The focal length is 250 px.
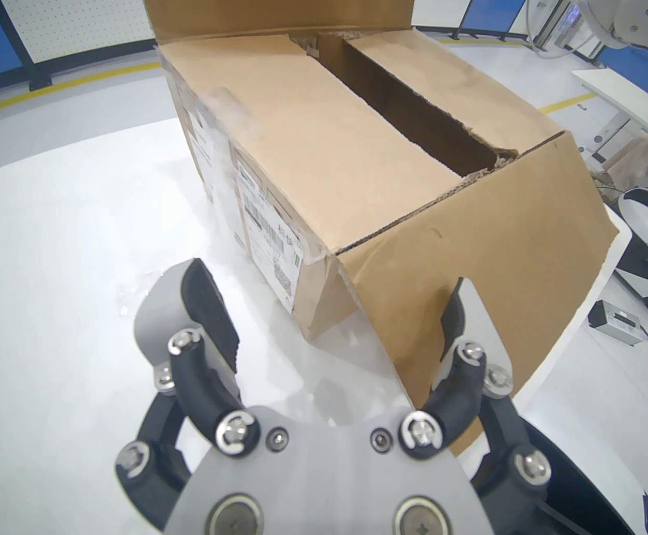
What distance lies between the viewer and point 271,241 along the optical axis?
17.5cm

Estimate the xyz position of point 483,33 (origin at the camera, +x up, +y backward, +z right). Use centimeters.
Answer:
(330.8, -312.3, 223.9)

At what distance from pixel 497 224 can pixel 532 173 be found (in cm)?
8.1

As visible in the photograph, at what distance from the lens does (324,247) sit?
11.4 centimetres

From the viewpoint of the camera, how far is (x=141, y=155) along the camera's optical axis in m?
0.339

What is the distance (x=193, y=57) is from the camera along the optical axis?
7.08 inches

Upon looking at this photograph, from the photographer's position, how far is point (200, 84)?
16.2cm

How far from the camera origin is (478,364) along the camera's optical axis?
0.257 ft

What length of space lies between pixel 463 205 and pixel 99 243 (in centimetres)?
35.3

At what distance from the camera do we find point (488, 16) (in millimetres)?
2890

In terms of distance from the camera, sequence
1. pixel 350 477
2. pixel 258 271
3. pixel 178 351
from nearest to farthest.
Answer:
pixel 350 477
pixel 178 351
pixel 258 271

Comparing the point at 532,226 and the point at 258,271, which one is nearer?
the point at 532,226

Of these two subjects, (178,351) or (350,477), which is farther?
(178,351)

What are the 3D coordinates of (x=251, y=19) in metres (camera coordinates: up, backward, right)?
(0.221, -0.207, -0.066)

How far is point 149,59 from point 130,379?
238.1 centimetres

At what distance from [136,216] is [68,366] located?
16.9cm

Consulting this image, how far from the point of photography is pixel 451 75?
246 mm

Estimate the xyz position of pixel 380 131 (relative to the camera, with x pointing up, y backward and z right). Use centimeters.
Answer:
(9.2, -16.4, 3.8)

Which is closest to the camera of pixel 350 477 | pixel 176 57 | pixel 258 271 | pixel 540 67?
pixel 350 477

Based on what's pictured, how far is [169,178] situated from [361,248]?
326 millimetres

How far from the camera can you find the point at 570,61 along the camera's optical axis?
363.8 centimetres

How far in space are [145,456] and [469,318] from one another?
0.115 m

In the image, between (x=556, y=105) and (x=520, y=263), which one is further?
(x=556, y=105)
